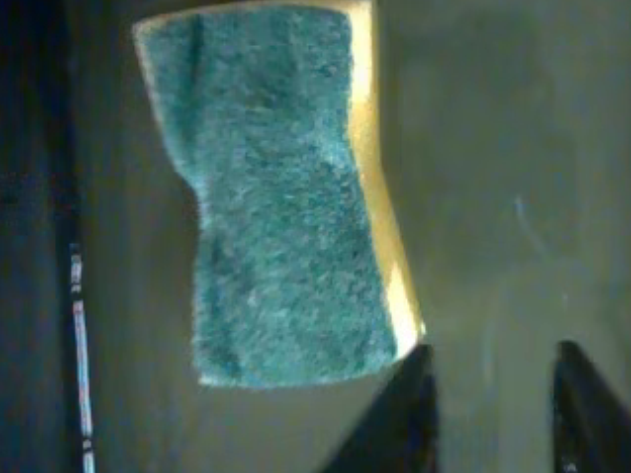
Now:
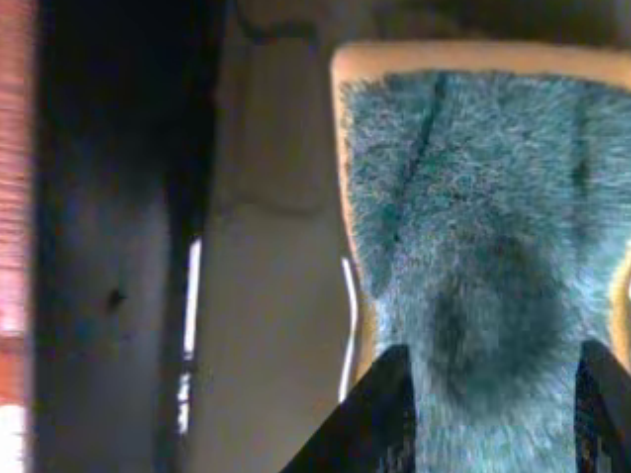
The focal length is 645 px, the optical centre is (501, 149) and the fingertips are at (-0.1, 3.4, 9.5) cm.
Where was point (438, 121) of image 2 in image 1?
[201, 46]
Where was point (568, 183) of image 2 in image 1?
[287, 70]
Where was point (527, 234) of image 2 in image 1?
[267, 107]
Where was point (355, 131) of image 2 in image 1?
[150, 59]
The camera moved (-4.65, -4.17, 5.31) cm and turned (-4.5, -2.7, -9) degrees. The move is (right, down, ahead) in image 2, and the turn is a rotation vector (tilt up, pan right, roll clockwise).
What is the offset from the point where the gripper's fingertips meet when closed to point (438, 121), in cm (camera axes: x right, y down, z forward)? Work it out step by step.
Same point in image 1: (201, 46)
Lens distortion: small
Corrected for the turn = (201, 46) rotated by (4.5, 2.7, 9) degrees = (256, -48)
Parallax in x = 256 - 438 = -182 px
Pixels from centre = 256 - 501 = -245 px
Depth = (focal length * move right - pixels from centre * move ahead) / parallax = (645 * (-4.65) - (-245) * 5.31) / (-182) = (-2999.25 - (-1300.95)) / (-182) = -1698.3 / (-182) = 9.3 cm
Right of the camera = (x - centre x) * depth / focal length = (438 - 501) * 9.3 / 645 = -0.9 cm
Down from the camera = (y - centre y) * depth / focal length = (121 - 149) * 9.3 / 645 = -0.4 cm
Offset = (right, down, depth) - fingertips = (-0.9, -0.4, 9.3) - (-0.1, 3.4, 9.5) = (-0.8, -3.8, -0.2) cm
Would the fingertips close on that exact spot? no
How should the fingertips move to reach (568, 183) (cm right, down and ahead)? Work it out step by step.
Same point in image 1: (287, 70)
Lens distortion: small
Corrected for the turn = (287, 70) rotated by (4.5, 2.7, 9) degrees = (336, -11)
Parallax in x = 336 - 568 = -232 px
Pixels from centre = 336 - 501 = -165 px
Depth = (focal length * move right - pixels from centre * move ahead) / parallax = (645 * (-4.65) - (-165) * 5.31) / (-232) = (-2999.25 - (-876.15)) / (-232) = -2123.1 / (-232) = 9.2 cm
Right of the camera = (x - centre x) * depth / focal length = (568 - 501) * 9.2 / 645 = 1.0 cm
Down from the camera = (y - centre y) * depth / focal length = (183 - 149) * 9.2 / 645 = 0.5 cm
Offset = (right, down, depth) - fingertips = (1.0, 0.5, 9.2) - (-0.1, 3.4, 9.5) = (1.1, -2.9, -0.3) cm
Would the fingertips close on that exact spot? no
